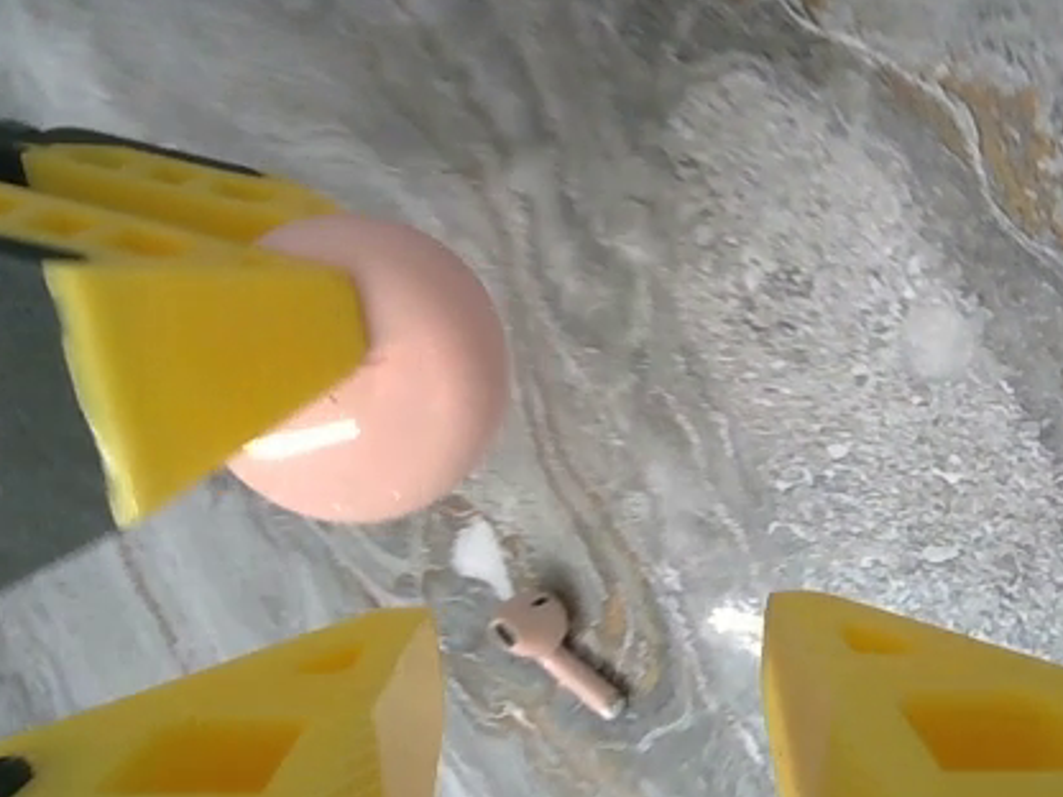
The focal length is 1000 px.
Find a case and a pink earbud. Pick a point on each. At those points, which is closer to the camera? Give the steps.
Case: at (394, 381), depth ≈ 14.5 cm
Pink earbud: at (555, 650), depth ≈ 21.6 cm
Comparison: 14.5 < 21.6
Closer: case
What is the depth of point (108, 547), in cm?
39.4
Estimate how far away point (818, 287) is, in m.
0.172
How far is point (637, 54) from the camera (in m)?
0.194
